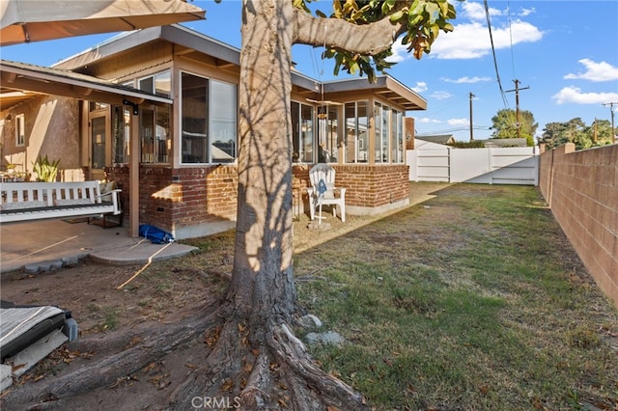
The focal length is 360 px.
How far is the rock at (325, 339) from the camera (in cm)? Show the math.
Edge pixels: (304, 336), (344, 339)
True size ~ 30.9 cm
Apparent size = sqrt((344 - 304)**2 + (339 - 336)**2) = 40 px
Distance = focal length * true size / apparent size = 360 * 30.9 / 40 = 278.1 cm
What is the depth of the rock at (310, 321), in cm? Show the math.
Edge pixels: (297, 320), (322, 322)
True size ~ 20.1 cm
Apparent size = sqrt((322 - 297)**2 + (322 - 320)**2) = 25 px
Distance = focal length * true size / apparent size = 360 * 20.1 / 25 = 289.4 cm
